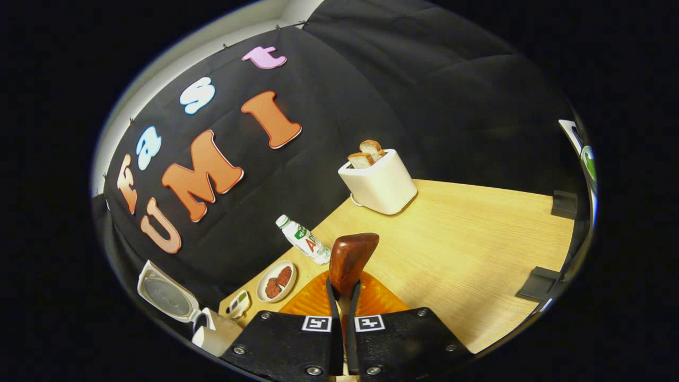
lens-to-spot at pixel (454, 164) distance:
66.3 cm
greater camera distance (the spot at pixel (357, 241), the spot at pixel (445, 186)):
the spot at pixel (445, 186)
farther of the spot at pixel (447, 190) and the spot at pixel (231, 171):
the spot at pixel (231, 171)
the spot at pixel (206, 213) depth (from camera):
56.6 cm
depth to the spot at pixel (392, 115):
77.2 cm
